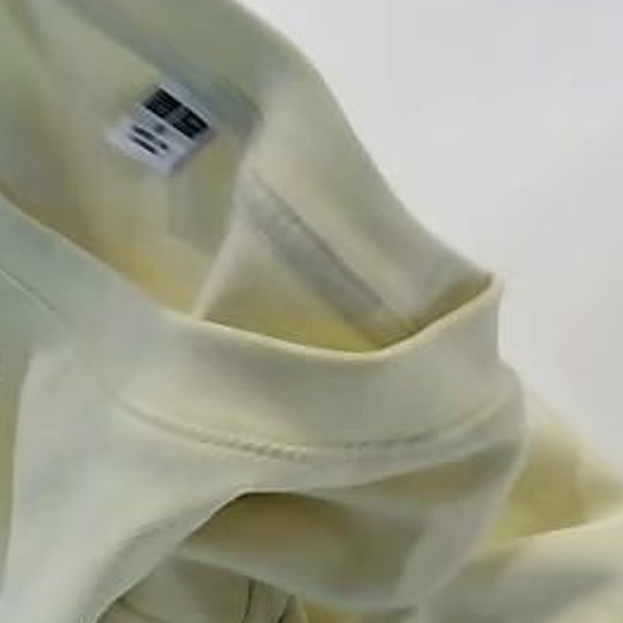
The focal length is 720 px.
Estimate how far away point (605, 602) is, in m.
0.132
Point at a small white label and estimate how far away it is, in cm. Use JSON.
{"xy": [157, 129], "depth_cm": 11.8}
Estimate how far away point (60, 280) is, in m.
0.108
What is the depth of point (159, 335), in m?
0.095
